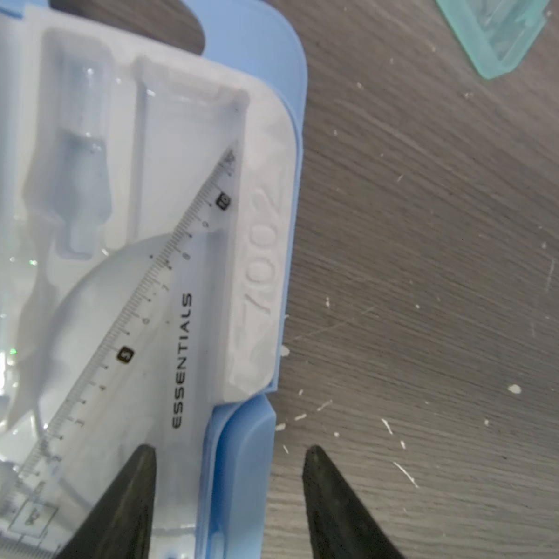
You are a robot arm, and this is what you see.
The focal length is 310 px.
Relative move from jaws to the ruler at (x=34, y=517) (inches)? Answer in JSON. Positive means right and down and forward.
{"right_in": -2.2, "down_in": 0.1, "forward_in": -0.6}
